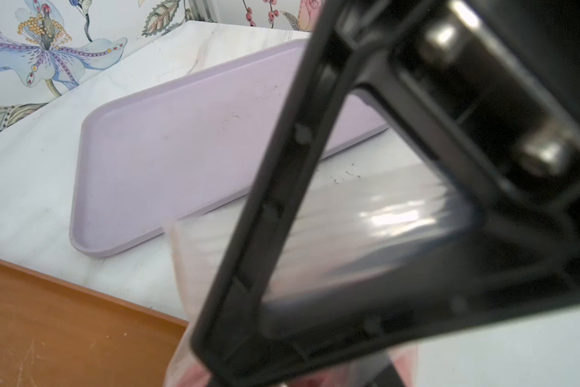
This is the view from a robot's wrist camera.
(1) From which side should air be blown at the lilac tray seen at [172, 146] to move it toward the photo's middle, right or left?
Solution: left
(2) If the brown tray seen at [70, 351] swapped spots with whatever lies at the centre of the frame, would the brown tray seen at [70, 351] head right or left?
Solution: right
